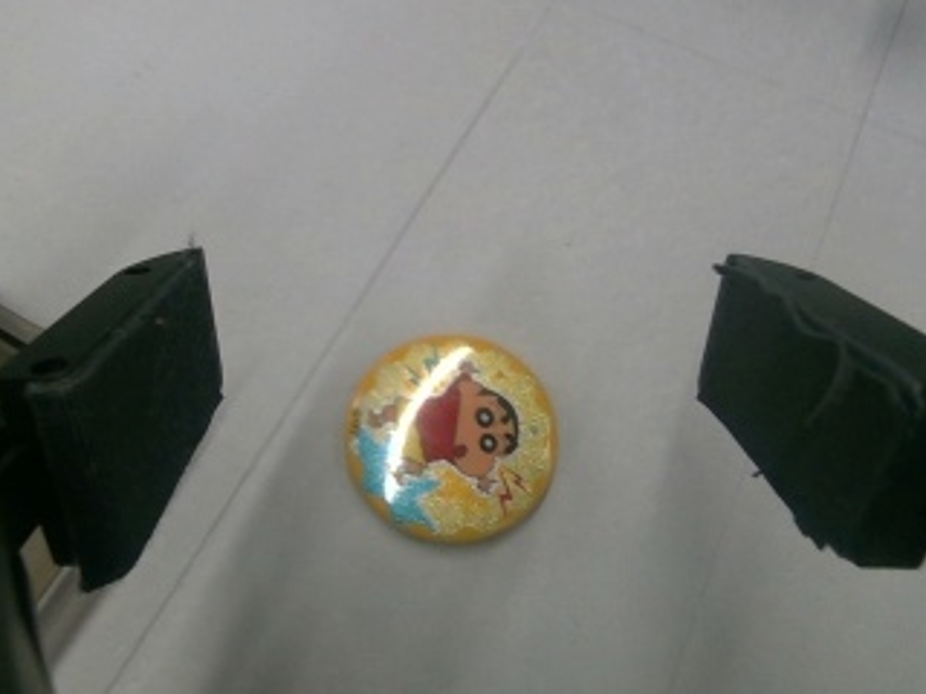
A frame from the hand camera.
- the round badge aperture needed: 4.3cm
